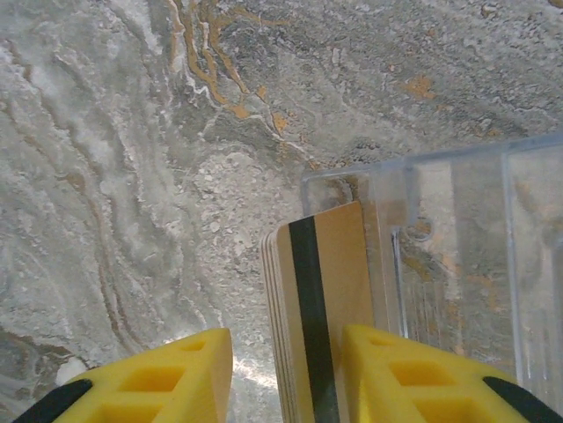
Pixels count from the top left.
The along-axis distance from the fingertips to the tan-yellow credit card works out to 8 millimetres.
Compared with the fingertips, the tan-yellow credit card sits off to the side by 7 millimetres to the right.
